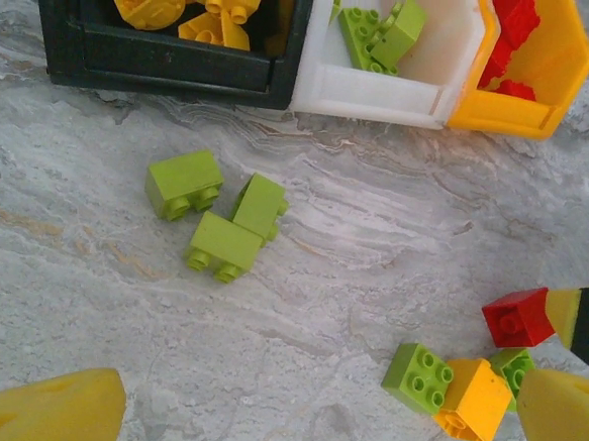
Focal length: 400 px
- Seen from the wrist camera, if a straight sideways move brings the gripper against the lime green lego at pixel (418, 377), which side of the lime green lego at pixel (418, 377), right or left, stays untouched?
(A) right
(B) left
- A
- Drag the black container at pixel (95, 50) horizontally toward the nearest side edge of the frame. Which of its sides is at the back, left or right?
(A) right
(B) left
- A
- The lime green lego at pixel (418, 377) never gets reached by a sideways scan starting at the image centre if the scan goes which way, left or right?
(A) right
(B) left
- B
